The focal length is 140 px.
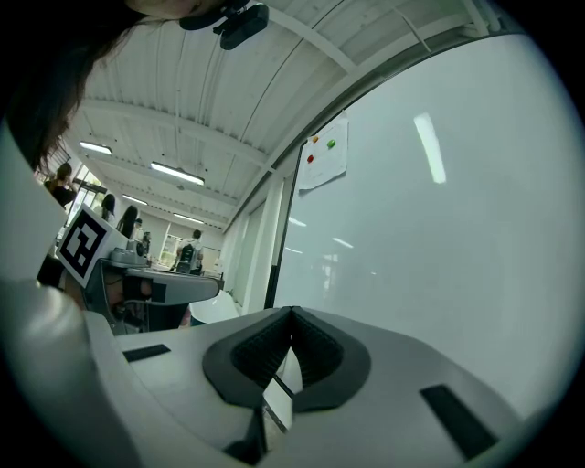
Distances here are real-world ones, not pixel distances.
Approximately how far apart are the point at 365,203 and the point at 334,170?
0.157 meters

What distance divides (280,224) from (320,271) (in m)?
1.542

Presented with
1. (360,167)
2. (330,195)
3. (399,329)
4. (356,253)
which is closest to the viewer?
(399,329)

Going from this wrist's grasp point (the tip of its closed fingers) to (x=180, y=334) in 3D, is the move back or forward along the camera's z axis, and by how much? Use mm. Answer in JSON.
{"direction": "back", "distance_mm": 56}

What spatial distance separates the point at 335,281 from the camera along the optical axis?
244 mm

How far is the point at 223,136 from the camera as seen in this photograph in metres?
1.648

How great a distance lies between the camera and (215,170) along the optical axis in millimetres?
2458

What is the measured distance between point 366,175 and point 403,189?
0.089 meters

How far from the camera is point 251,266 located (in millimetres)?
1761

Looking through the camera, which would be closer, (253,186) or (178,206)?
(253,186)

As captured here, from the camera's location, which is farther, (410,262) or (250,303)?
(250,303)

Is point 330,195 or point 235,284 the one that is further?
point 235,284

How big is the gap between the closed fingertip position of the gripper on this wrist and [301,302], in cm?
22.0

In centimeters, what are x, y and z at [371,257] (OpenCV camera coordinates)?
(12.5, 3.3, 20.1)

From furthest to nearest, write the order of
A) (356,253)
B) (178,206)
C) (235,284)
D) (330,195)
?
(178,206) > (235,284) > (330,195) > (356,253)

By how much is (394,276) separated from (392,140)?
0.863 feet

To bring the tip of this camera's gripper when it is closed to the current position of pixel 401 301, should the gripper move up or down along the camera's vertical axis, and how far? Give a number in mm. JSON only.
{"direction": "down", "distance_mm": 31}

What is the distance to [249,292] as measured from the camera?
1.608m

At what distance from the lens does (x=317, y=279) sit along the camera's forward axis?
283 millimetres

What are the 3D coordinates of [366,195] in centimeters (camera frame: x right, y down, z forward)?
(14.0, -8.0, 24.1)

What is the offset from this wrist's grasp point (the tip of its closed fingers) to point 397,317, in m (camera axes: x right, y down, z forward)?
(0.143, 0.053, 0.033)

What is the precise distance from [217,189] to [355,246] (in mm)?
3754

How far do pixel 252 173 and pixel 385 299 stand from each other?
2.817m

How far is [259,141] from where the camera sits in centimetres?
177.8

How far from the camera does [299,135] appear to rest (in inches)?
59.67

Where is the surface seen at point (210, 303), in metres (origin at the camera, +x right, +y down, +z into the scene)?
(-1.154, 0.942, 1.653)

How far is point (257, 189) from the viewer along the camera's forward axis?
268.6cm
